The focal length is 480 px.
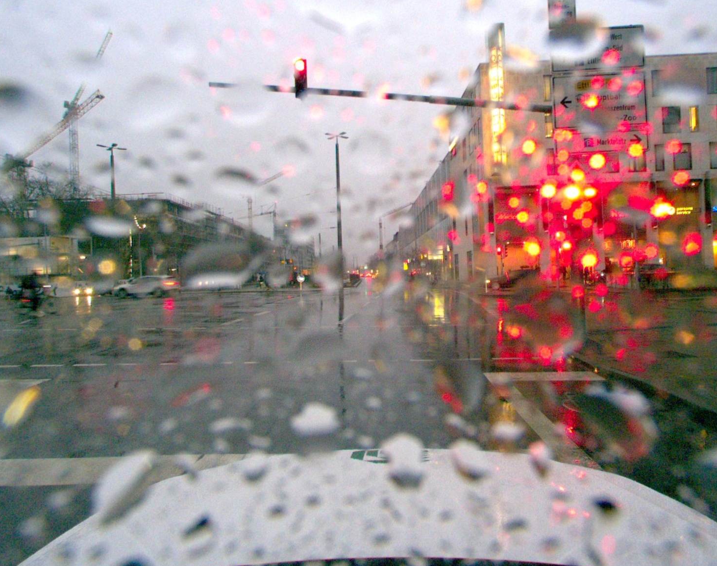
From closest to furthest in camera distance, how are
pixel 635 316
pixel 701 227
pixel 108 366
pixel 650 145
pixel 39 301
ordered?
pixel 108 366 < pixel 650 145 < pixel 635 316 < pixel 39 301 < pixel 701 227

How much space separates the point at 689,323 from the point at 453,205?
51.8m

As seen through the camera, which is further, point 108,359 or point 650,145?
point 650,145

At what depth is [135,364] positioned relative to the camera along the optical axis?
815 centimetres

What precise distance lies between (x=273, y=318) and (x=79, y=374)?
32112mm

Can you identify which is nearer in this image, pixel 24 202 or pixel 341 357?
pixel 341 357

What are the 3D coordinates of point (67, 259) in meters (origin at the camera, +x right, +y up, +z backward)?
(-42.74, 3.51, -72.85)

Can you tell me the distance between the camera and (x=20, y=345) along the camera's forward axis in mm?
19046

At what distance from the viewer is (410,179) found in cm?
5554

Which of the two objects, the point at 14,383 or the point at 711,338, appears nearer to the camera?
the point at 14,383

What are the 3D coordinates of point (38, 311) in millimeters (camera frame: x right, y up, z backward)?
(-12318, -1049, -19242)

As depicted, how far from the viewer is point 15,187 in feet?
250

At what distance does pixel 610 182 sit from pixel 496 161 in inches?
1533

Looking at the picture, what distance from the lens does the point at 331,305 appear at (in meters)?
40.0

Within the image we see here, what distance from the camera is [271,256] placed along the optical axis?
3946cm

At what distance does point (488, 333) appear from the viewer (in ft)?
146

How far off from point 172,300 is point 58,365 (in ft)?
93.3

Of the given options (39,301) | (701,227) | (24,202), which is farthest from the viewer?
(24,202)

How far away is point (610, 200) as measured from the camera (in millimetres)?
46288

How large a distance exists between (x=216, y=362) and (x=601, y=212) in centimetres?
4373

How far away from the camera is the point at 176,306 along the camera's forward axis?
35580 millimetres

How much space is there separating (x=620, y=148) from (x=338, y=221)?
36790 mm

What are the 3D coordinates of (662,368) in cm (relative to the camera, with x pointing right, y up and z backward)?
(425, -118, -640)
